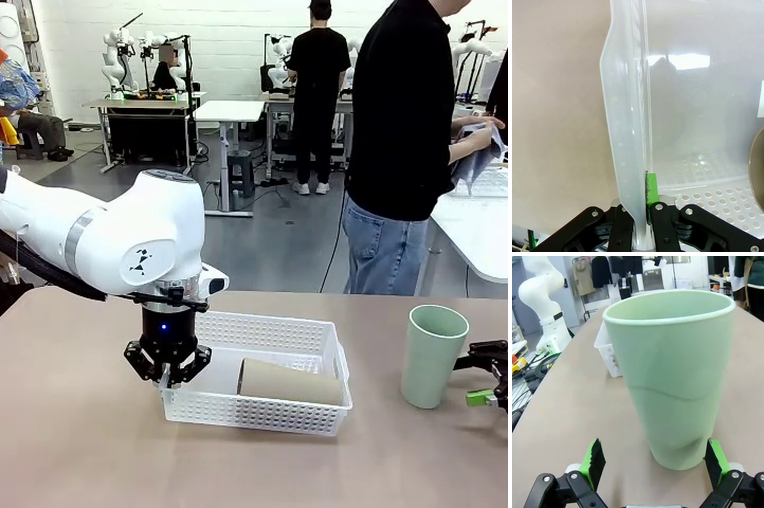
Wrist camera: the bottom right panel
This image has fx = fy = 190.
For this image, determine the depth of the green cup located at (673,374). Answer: Roughly 107mm
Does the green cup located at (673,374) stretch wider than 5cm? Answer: Yep
